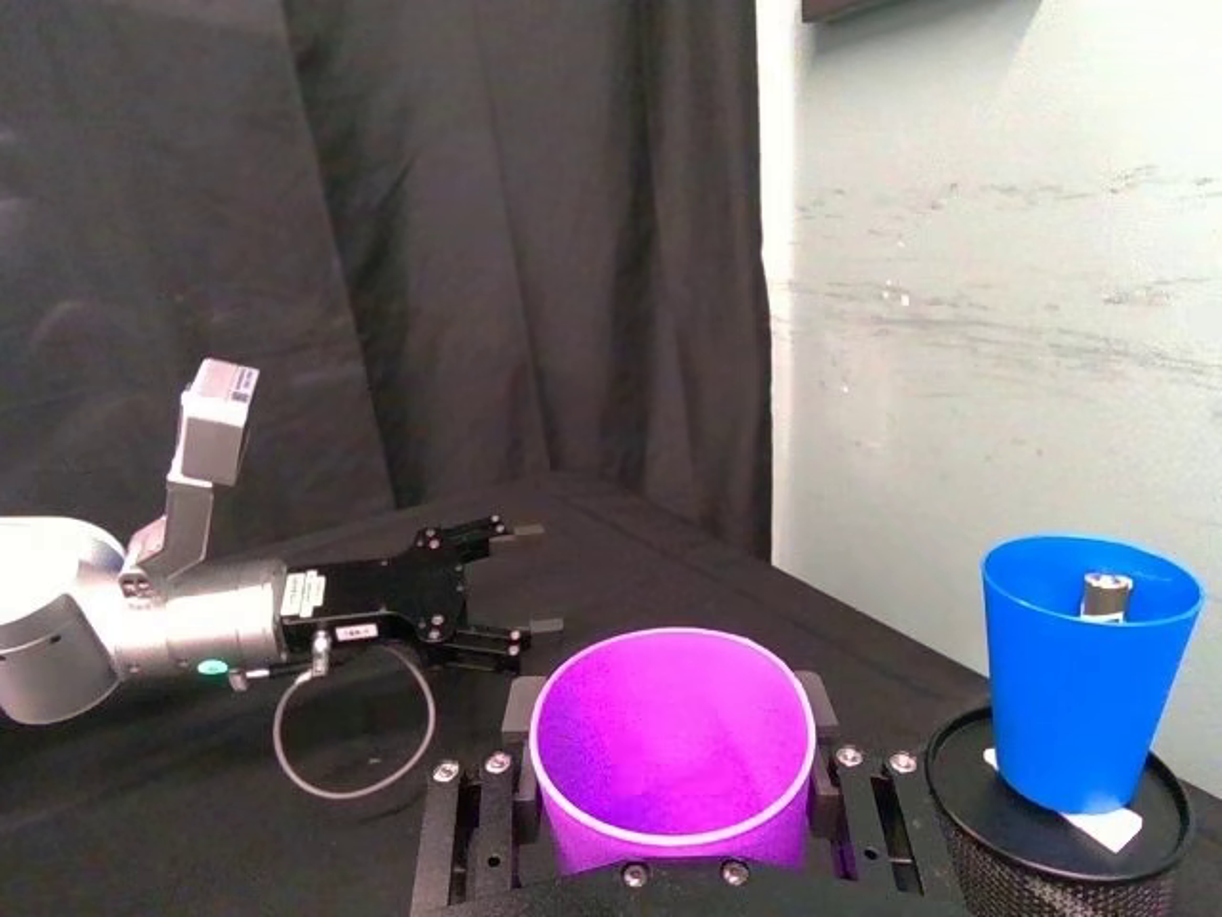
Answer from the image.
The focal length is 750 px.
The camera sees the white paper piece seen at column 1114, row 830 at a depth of 10 in.
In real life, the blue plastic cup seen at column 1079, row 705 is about 4 in long.
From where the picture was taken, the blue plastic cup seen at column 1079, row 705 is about 9 in away.
